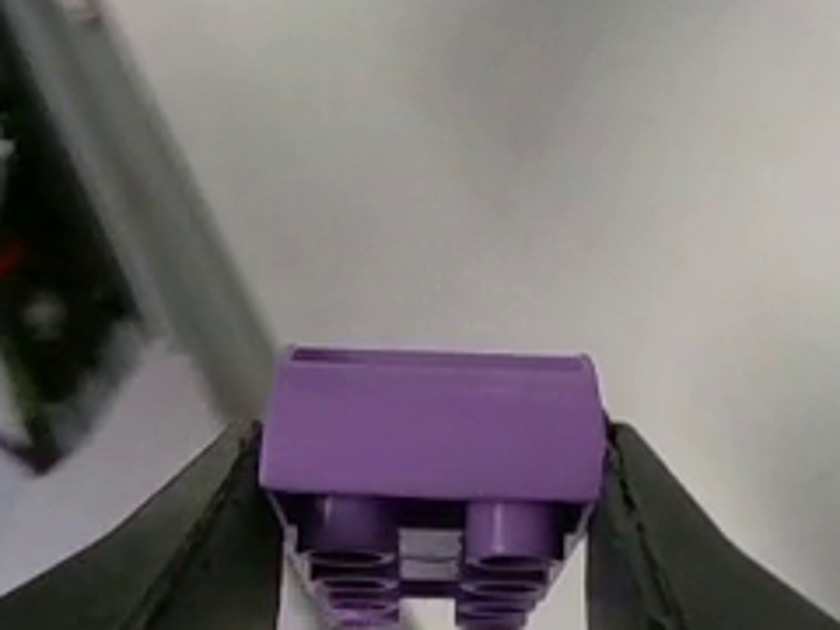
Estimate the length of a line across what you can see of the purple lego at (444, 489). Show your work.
True size ≈ 3.0 cm
Edges: (263, 485), (595, 494)
Size in the image = √((595 - 263)² + (494 - 485)²) = 332 px
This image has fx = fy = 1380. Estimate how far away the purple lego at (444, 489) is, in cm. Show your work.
Depth = focal length × true size / size in the image = 1380 × 3.0 / 332 = 12.5 cm
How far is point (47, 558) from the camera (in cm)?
55.0
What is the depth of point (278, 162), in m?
0.433
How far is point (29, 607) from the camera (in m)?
0.094
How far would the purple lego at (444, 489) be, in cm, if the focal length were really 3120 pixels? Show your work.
Depth = focal length × true size / size in the image = 3120 × 3.0 / 332 = 28.2 cm
